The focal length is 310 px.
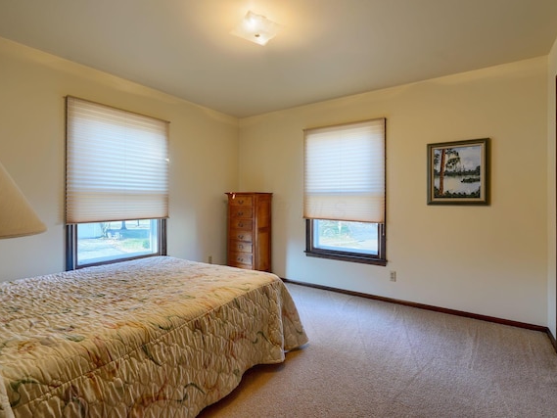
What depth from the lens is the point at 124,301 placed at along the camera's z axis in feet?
6.07

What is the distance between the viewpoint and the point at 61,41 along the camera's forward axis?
2594mm

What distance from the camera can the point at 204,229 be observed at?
4.35 metres

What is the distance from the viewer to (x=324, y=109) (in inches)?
160

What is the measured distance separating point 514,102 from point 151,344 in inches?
141

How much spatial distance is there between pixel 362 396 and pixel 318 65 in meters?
2.79

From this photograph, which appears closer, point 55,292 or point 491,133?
point 55,292

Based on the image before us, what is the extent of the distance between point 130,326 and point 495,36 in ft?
10.8

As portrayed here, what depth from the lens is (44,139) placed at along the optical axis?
280 centimetres

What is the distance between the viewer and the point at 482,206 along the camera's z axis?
3038 mm

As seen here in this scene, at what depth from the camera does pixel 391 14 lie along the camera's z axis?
217cm

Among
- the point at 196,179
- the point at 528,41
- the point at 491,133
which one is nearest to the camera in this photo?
the point at 528,41

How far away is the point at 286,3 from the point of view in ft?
6.82

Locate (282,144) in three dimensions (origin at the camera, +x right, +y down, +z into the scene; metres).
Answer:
(0.06, -0.93, 4.44)

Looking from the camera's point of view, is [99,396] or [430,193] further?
[430,193]

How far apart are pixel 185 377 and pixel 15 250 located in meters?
2.09

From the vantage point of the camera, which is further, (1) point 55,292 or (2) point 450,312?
(2) point 450,312

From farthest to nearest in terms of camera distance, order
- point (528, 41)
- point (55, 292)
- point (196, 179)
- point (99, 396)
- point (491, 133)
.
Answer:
point (196, 179)
point (491, 133)
point (528, 41)
point (55, 292)
point (99, 396)

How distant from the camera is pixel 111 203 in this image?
3251mm

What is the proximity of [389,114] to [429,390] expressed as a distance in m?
2.80

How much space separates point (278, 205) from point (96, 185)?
7.53 ft

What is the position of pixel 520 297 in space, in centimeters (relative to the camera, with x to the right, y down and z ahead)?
(230, 84, 288)

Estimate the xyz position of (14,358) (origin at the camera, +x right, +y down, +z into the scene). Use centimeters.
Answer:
(-101, 57, 119)
